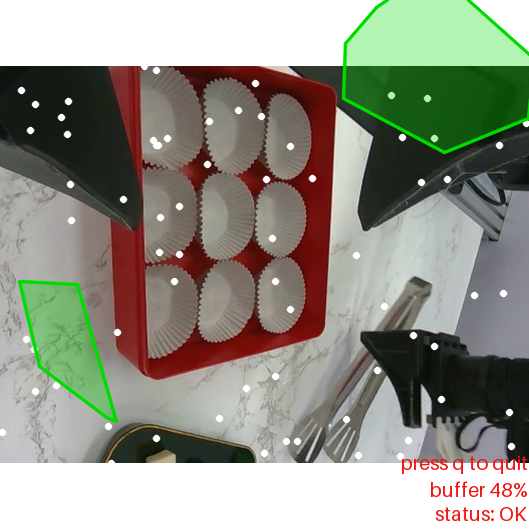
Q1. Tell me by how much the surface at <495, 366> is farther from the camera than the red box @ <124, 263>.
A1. 0.082 metres.

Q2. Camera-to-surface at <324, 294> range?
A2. 0.413 metres.

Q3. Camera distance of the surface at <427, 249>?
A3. 0.647 metres.

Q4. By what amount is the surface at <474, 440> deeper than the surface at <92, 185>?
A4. 0.314 metres.

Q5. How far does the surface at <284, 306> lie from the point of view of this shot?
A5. 0.418 metres.

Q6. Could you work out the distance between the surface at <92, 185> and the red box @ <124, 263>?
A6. 0.207 metres.

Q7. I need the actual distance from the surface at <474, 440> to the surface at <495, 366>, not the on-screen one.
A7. 0.096 metres.

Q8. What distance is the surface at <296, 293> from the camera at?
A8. 0.425 metres.

